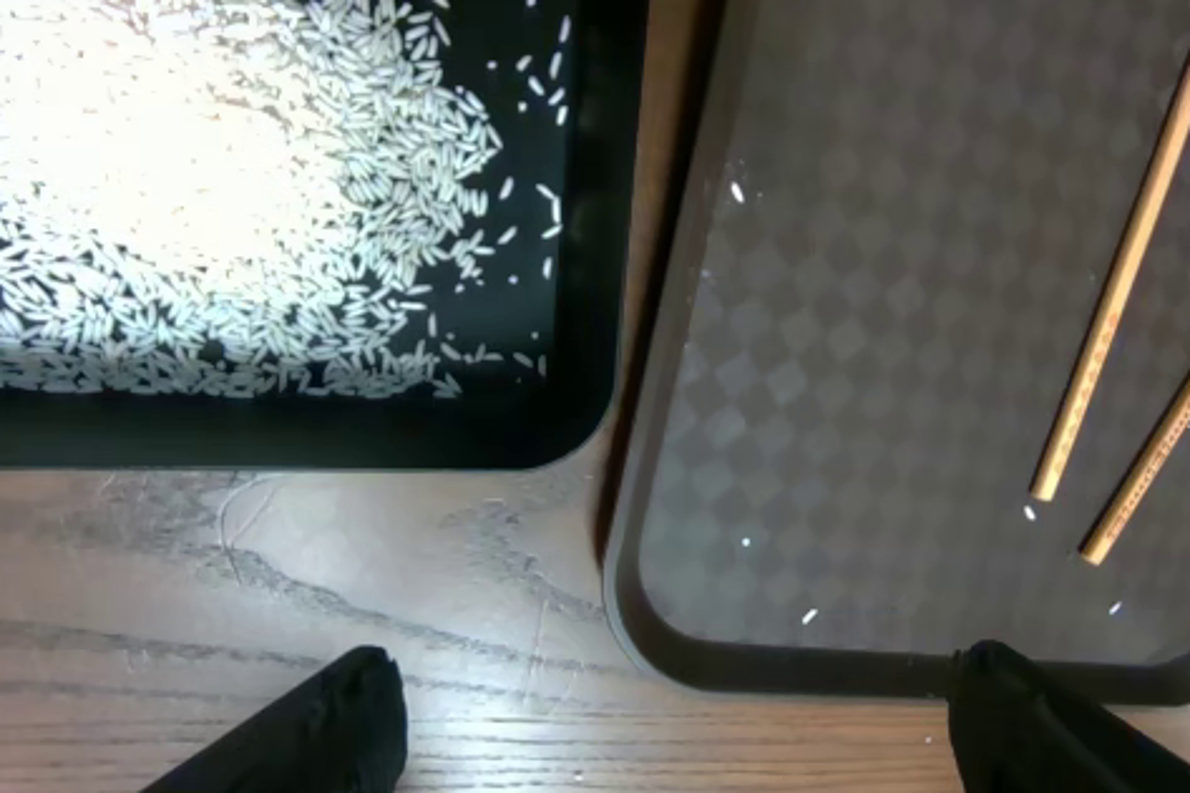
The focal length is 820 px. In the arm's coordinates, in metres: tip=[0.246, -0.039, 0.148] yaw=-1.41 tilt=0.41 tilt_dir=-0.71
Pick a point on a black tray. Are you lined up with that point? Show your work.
Black tray: pixel (522, 421)
Spot straight below the gripper: (516, 437)
Offset right in the image ~ 0.004 m
Offset up in the image ~ -0.001 m
Image right, in the arm's axes = (cos(yaw), sin(yaw)) = (cos(-1.41), sin(-1.41)) = (0.160, -0.987)
Image up, in the arm's axes = (-sin(yaw), cos(yaw)) = (0.987, 0.160)
Move = offset right * image right + offset up * image up = 0.004 * (0.160, -0.987) + (-0.001) * (0.987, 0.160) = (0.000, -0.004) m
Target = tip + move = (0.246, -0.039) + (0.000, -0.004) = (0.246, -0.043) m
Length of the move = sqrt(0.000**2 + (-0.004)**2) = 0.004 m
Lined up (within 0.02 m)? 0.004 < 0.02, so yes
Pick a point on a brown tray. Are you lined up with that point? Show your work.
Brown tray: pixel (947, 79)
Spot straight below the gripper: (516, 437)
Offset right in the image ~ 0.141 m
Offset up in the image ~ 0.101 m
Image right, in the arm's axes = (cos(yaw), sin(yaw)) = (cos(-1.41), sin(-1.41)) = (0.160, -0.987)
Image up, in the arm's axes = (-sin(yaw), cos(yaw)) = (0.987, 0.160)
Move = offset right * image right + offset up * image up = 0.141 * (0.160, -0.987) + 0.101 * (0.987, 0.160) = (0.122, -0.123) m
Target = tip + move = (0.246, -0.039) + (0.122, -0.123) = (0.368, -0.162) m
Length of the move = sqrt(0.122**2 + (-0.123)**2) = 0.173 m
Lined up (within 0.02 m)? 0.173 >= 0.02, so no
